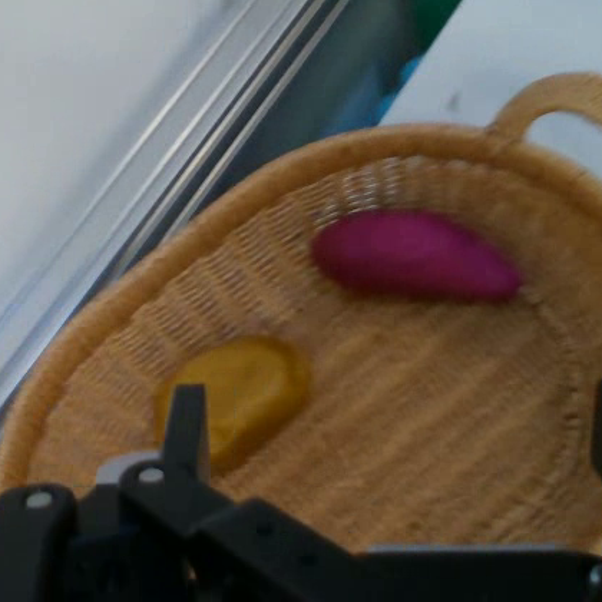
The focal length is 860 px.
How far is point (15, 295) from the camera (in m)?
0.632
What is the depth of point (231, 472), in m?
0.481
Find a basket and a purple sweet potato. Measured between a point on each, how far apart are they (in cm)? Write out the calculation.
Basket: pixel (442, 430), depth: about 46.6 cm
Purple sweet potato: pixel (374, 251), depth: about 48.1 cm
Gap across the image: about 10.2 cm
Depth gap = 48.1 - 46.6 = 1.5 cm
Total distance = sqrt(gap across the image^2 + depth gap^2) = sqrt(10.2^2 + 1.5^2) = 10.3 cm
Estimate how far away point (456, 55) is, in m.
0.636
